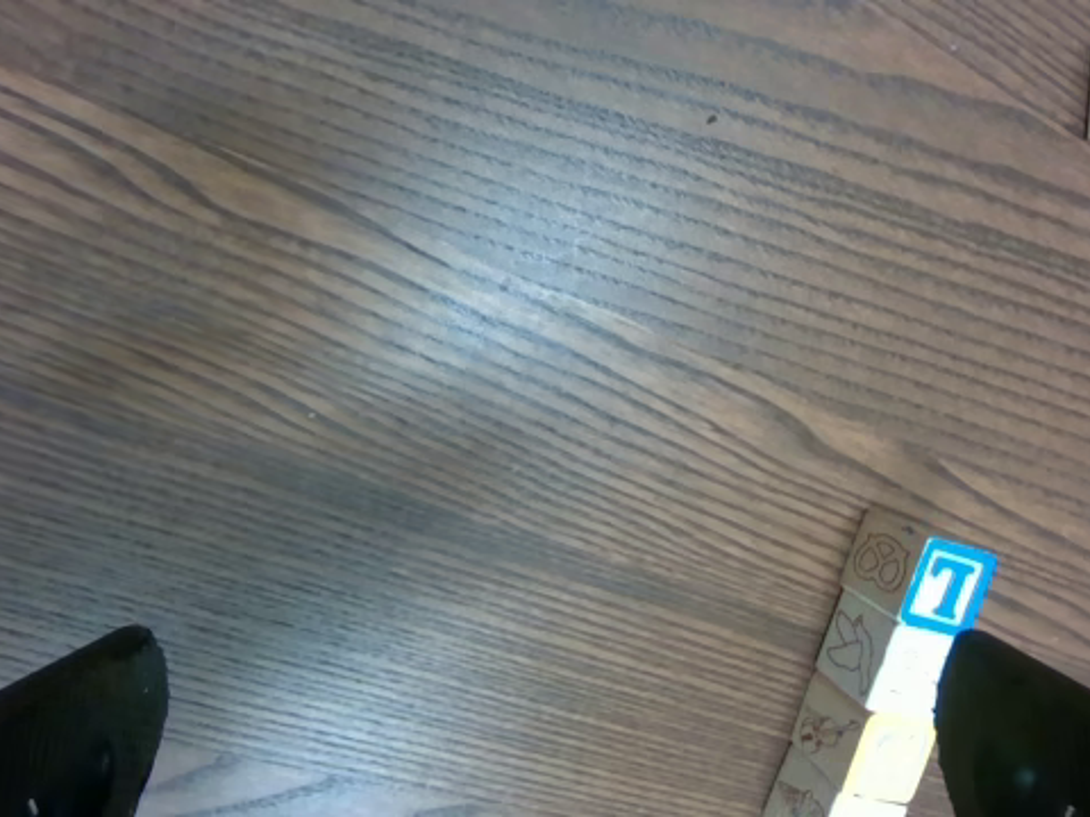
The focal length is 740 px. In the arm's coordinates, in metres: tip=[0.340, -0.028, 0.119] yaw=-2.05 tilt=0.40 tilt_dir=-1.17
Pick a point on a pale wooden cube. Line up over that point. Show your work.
Pale wooden cube: pixel (868, 747)
Going straight down, the gripper lands at: (423, 460)
Gap right in the picture ≈ 0.139 m
Gap up in the picture ≈ -0.097 m
Picture right, in the arm's axes = (cos(yaw), sin(yaw)) = (cos(-2.05), sin(-2.05)) = (-0.461, -0.887)
Picture up, in the arm's axes = (-sin(yaw), cos(yaw)) = (0.887, -0.461)
Move = gap right · picture right + gap up · picture up = 0.139 · (-0.461, -0.887) + (-0.097) · (0.887, -0.461) = (-0.150, -0.079) m
Goal = tip + move = (0.340, -0.028) + (-0.150, -0.079) = (0.190, -0.107) m
Length of the move = √((-0.150)² + (-0.079)²) = 0.170 m
Already lined up (within 0.02 m)? 0.170 ≥ 0.02, so no
